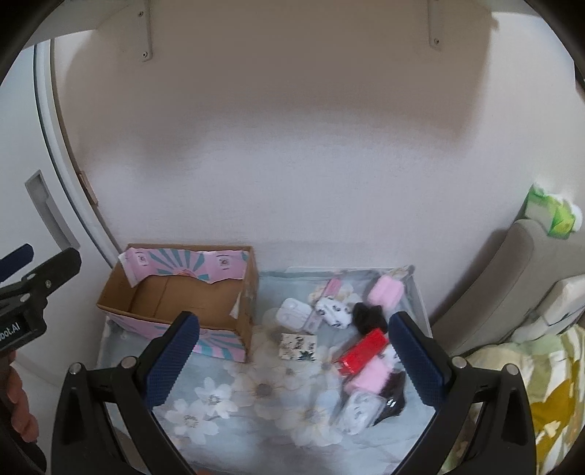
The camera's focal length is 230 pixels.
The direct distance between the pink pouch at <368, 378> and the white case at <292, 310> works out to 18.3 cm.
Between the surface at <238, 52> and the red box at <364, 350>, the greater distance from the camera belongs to the red box at <364, 350>.
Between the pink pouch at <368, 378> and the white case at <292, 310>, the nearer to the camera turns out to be the pink pouch.
